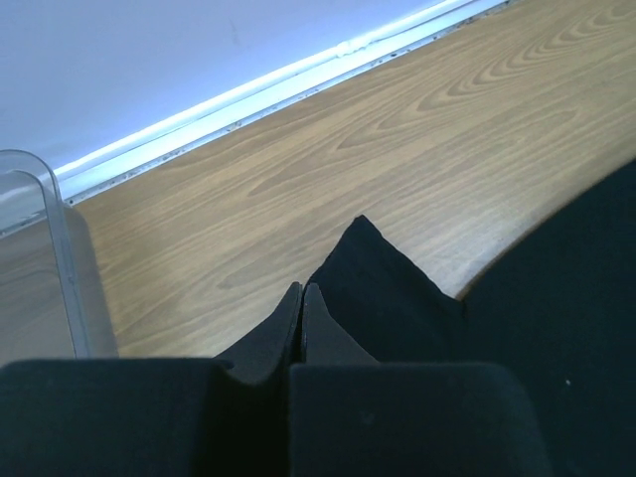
Range to the black cloth seen at (397, 299)? Roughly is fine. Roughly 35 cm.
What distance is the spot at pixel (476, 333) from the camera at? Roughly is fine. Roughly 34 cm.
From the camera, how far is the spot at pixel (176, 200)? Roughly is fine. Roughly 38 cm.
